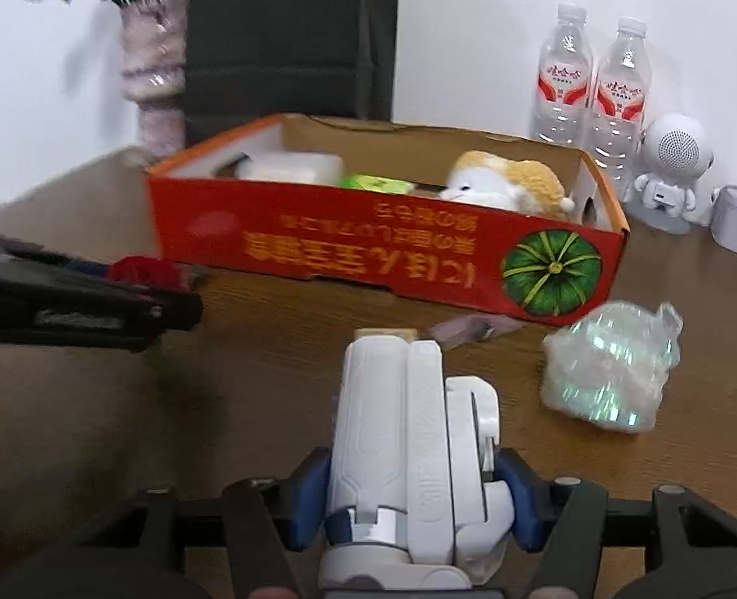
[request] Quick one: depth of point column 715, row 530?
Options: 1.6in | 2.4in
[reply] 2.4in
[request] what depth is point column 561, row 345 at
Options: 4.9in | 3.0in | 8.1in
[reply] 8.1in
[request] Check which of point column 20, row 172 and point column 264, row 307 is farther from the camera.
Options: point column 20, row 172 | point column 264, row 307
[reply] point column 20, row 172
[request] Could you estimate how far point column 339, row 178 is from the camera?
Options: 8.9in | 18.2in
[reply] 18.2in
